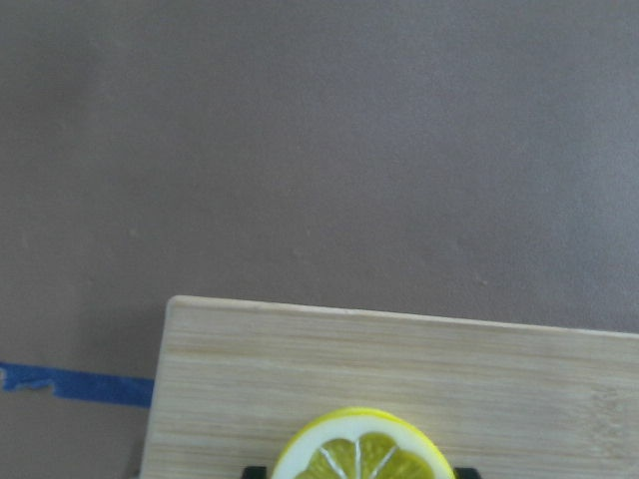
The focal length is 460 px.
### What's the distance to the surface at [343, 286] from the camera position, in cm?
18.5 cm

### The surface at [111, 364] is how far from the camera, in cm?
17.6 cm

### please estimate depth for the surface at [472, 77]
I need it in cm.
20.6 cm

### Not the pixel distance, the real one: how far is the surface at [246, 202] from the surface at [111, 364], in cm?
8.1 cm

